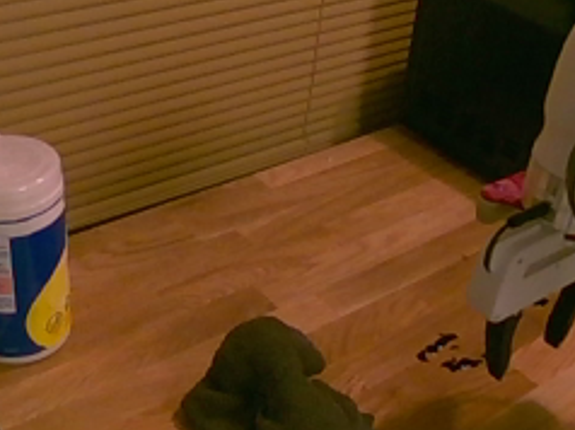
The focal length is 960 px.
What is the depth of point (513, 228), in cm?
78.2
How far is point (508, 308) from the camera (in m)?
0.817
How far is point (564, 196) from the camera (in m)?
0.785
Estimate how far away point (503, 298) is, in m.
0.803
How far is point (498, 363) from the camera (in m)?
0.892
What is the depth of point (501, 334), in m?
0.868
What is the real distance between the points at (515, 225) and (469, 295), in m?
0.078
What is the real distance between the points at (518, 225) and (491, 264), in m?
0.038
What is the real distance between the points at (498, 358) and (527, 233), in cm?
14.6
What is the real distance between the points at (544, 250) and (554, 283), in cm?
5.6
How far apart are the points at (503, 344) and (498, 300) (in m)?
0.086
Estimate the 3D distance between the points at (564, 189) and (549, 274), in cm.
8.8
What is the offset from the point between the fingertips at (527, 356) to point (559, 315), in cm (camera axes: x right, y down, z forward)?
3.2, -3.9, 0.5
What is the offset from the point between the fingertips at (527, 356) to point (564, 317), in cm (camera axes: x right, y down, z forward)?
3.5, -3.7, 0.1
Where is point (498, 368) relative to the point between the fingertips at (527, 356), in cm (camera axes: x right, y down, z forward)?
-3.7, 0.6, -3.7
